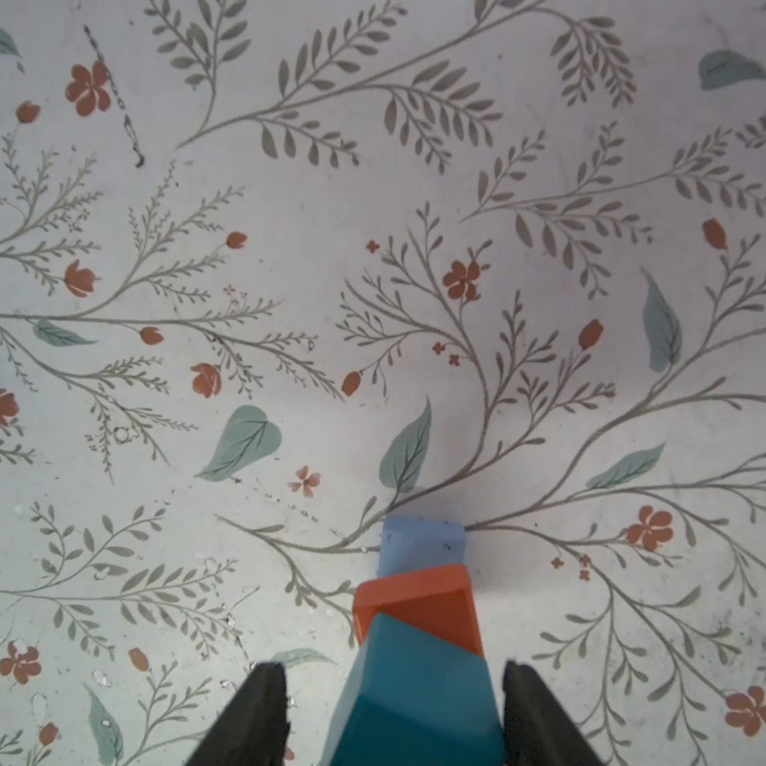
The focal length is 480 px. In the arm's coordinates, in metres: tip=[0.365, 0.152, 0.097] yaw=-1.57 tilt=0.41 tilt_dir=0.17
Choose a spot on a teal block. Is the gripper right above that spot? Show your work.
Teal block: pixel (412, 744)
Going straight down, the gripper lands at: (389, 693)
Offset right in the picture ≈ 0.005 m
Offset up in the picture ≈ -0.004 m
Picture right, in the arm's axes = (cos(yaw), sin(yaw)) = (cos(-1.57), sin(-1.57)) = (0.001, -1.000)
Picture up, in the arm's axes = (-sin(yaw), cos(yaw)) = (1.000, 0.001)
Move = offset right × picture right + offset up × picture up = 0.005 × (0.001, -1.000) + (-0.004) × (1.000, 0.001) = (-0.004, -0.005) m
Goal = tip + move = (0.365, 0.152) + (-0.004, -0.005) = (0.361, 0.147) m
Distance to move = √((-0.004)² + (-0.005)²) = 0.006 m
Lined up (within 0.02 m)? 0.006 < 0.02, so yes
